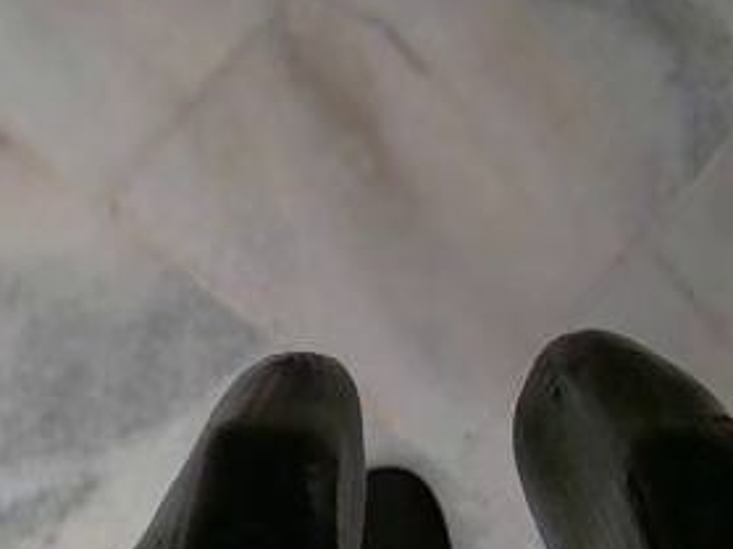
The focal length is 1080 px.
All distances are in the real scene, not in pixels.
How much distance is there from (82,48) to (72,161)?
3.00 inches

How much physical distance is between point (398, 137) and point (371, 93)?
3.4 cm

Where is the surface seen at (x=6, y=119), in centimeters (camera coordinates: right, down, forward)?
(-23.4, -10.0, 68.9)

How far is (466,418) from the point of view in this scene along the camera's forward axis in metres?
0.665

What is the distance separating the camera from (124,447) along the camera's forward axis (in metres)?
0.657

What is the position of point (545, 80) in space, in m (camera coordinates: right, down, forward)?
(0.117, -0.128, 0.702)

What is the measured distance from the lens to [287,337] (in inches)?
26.37

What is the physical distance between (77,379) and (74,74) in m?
0.199

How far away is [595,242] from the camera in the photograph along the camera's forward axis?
0.686 meters

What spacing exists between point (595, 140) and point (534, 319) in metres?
0.125

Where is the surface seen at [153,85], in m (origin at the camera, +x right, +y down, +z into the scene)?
(-0.139, -0.123, 0.694)

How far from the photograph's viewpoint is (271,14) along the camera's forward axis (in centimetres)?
70.3

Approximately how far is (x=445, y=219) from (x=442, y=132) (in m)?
0.058

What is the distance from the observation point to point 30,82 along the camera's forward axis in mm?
693

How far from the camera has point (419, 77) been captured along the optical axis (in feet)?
2.294

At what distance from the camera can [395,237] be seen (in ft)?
2.237

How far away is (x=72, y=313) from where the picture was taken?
2.197 ft

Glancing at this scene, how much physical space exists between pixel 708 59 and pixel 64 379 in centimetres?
46.8
